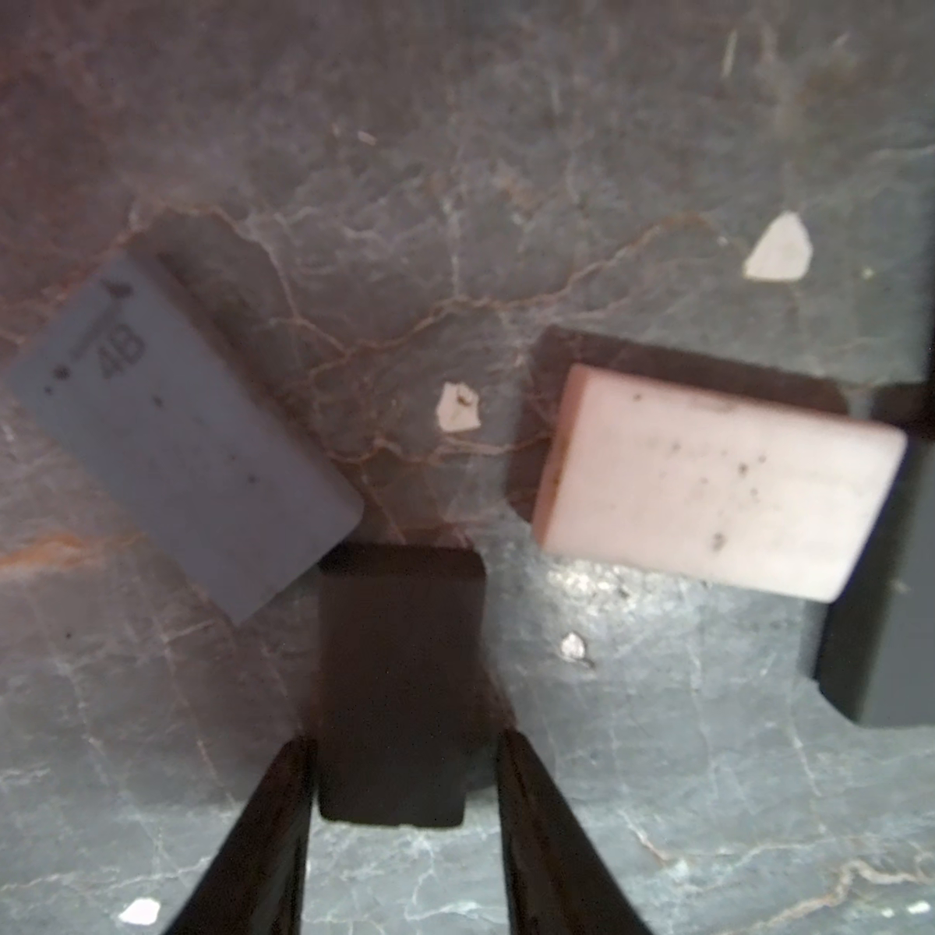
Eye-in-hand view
<question>From the camera, how far is the pink eraser near [715, 484]? (Unit: millimeters) A rough figure will do. Digits only.</question>
<answer>71</answer>
<question>How long is the black eraser near [400, 647] physically? (Unit: millimeters) A rough figure will do. Digits only.</question>
<answer>45</answer>
<question>I'm curious how wide the black eraser near [400, 647] is. (Unit: millimeters) A rough figure will do. Digits only.</question>
<answer>24</answer>
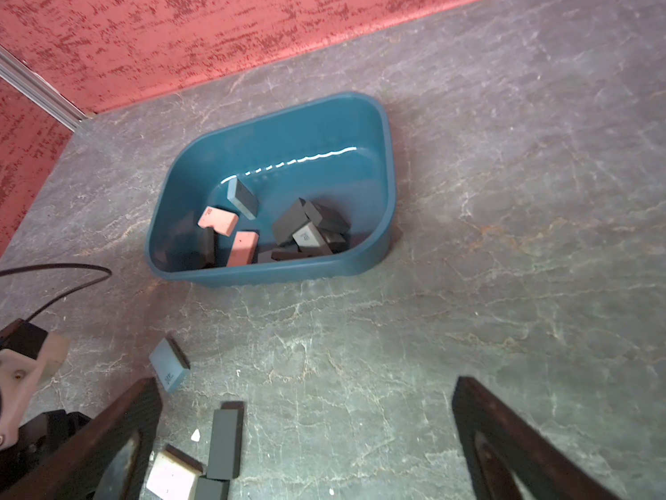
<question>From the camera, how far is the eraser? (Unit: millimeters) A rough figure will do. Digits only.</question>
<answer>294</answer>
<question>How long is the eraser physically? (Unit: millimeters) A rough figure will do. Digits only.</question>
<answer>46</answer>
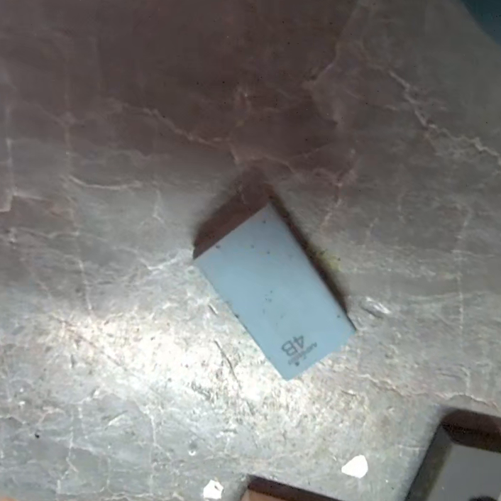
<question>From the camera, how far is the black eraser near [448, 497]? (Unit: millimeters) A rough figure will do. Digits only.</question>
<answer>155</answer>
<question>How long is the blue-grey eraser near [274, 287] physically? (Unit: millimeters) A rough figure will do. Digits only.</question>
<answer>43</answer>
